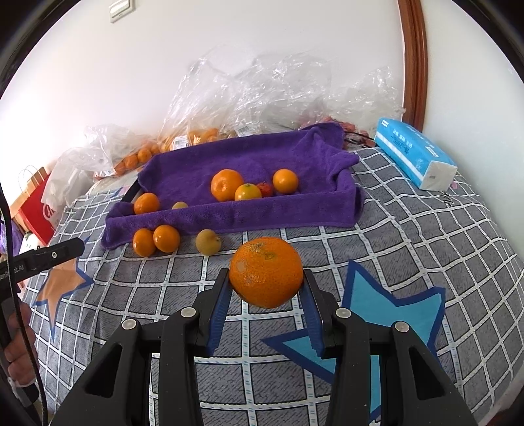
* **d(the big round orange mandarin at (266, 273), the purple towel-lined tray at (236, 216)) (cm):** 12.5
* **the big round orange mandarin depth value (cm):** 9.8
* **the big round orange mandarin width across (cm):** 4.0
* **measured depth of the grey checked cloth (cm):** 18.2
